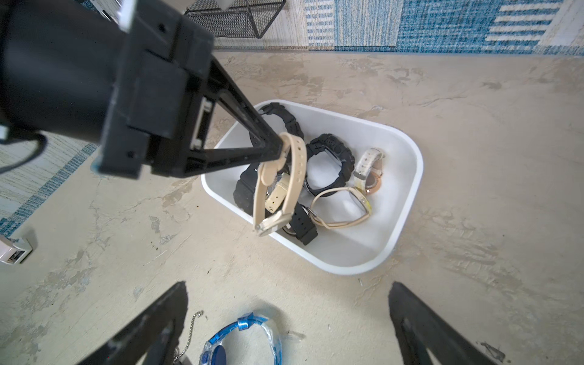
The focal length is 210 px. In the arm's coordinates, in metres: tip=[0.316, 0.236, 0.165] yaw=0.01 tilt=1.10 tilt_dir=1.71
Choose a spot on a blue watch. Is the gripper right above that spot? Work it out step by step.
Blue watch: pixel (242, 342)
Spot straight below the gripper: (325, 321)
Offset right in the picture ~ -0.092 m
Offset up in the picture ~ -0.017 m
Picture right, in the arm's axes = (cos(yaw), sin(yaw)) = (cos(0.01), sin(0.01)) = (1.000, 0.010)
Picture up, in the arm's axes = (-sin(yaw), cos(yaw)) = (-0.010, 1.000)
Move = offset right * picture right + offset up * picture up = -0.092 * (1.000, 0.010) + (-0.017) * (-0.010, 1.000) = (-0.092, -0.018) m
New position = tip + move = (0.316, 0.236) + (-0.092, -0.018) = (0.224, 0.218) m
Length of the move = sqrt((-0.092)**2 + (-0.018)**2) = 0.094 m
Lined up (within 0.02 m)? 0.094 >= 0.02, so no
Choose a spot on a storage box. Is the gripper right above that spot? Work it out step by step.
Storage box: pixel (410, 152)
Spot straight below the gripper: (325, 321)
Offset right in the picture ~ 0.111 m
Offset up in the picture ~ 0.137 m
Picture right, in the arm's axes = (cos(yaw), sin(yaw)) = (cos(0.01), sin(0.01)) = (1.000, 0.010)
Picture up, in the arm's axes = (-sin(yaw), cos(yaw)) = (-0.010, 1.000)
Move = offset right * picture right + offset up * picture up = 0.111 * (1.000, 0.010) + 0.137 * (-0.010, 1.000) = (0.110, 0.138) m
New position = tip + move = (0.316, 0.236) + (0.110, 0.138) = (0.426, 0.374) m
Length of the move = sqrt(0.110**2 + 0.138**2) = 0.176 m
Lined up (within 0.02 m)? 0.176 >= 0.02, so no
